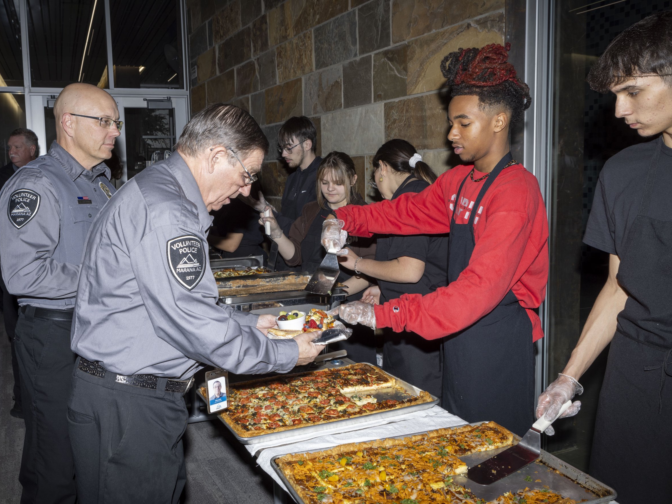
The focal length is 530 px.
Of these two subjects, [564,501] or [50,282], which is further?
[50,282]

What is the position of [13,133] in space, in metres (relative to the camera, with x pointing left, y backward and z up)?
(3.10, -5.10, 1.14)

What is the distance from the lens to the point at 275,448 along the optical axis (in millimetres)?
1587

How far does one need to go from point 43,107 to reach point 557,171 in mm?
6776

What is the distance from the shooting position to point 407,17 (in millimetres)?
3378

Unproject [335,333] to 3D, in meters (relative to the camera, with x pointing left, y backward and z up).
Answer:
(0.00, -1.80, -0.27)

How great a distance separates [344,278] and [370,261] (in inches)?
26.5

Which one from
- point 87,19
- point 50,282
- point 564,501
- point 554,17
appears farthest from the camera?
point 87,19

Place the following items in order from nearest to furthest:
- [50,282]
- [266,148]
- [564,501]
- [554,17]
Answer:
1. [564,501]
2. [266,148]
3. [50,282]
4. [554,17]

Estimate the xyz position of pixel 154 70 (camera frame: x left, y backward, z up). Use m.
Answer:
(2.61, -7.65, 2.61)

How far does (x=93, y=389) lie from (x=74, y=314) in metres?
0.26

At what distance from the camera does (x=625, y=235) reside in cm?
160

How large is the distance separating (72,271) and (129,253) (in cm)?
97

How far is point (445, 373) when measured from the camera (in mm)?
2120

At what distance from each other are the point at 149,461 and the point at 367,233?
56.0 inches

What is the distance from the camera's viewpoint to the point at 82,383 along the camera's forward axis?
1565mm

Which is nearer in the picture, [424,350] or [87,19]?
[424,350]

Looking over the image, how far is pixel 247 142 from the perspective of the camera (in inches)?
64.1

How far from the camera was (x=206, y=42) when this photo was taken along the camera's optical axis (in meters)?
7.00

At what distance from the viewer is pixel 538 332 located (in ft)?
6.68

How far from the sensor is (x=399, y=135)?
3.55 metres

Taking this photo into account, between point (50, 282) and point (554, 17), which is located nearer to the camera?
point (50, 282)

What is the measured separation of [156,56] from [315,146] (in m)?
4.79
